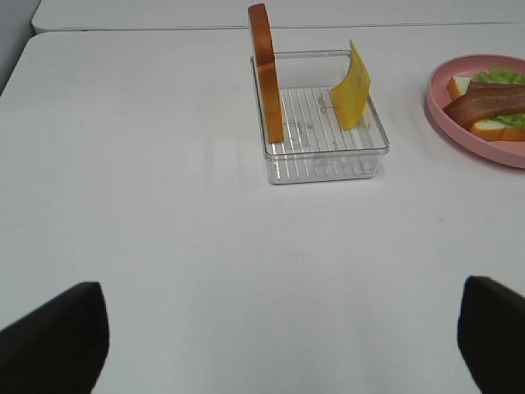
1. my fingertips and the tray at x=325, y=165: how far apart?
354 millimeters.
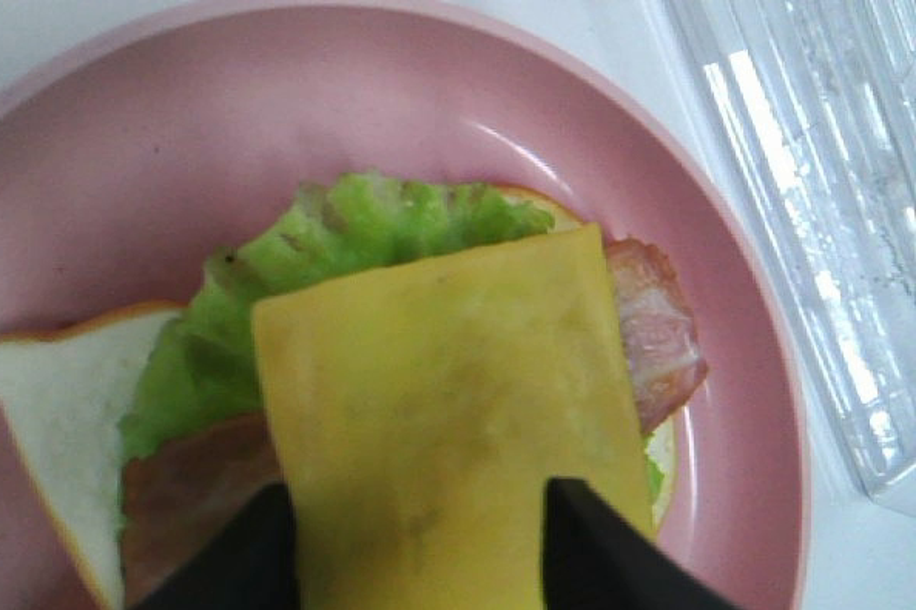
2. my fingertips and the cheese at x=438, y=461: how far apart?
14 millimeters.
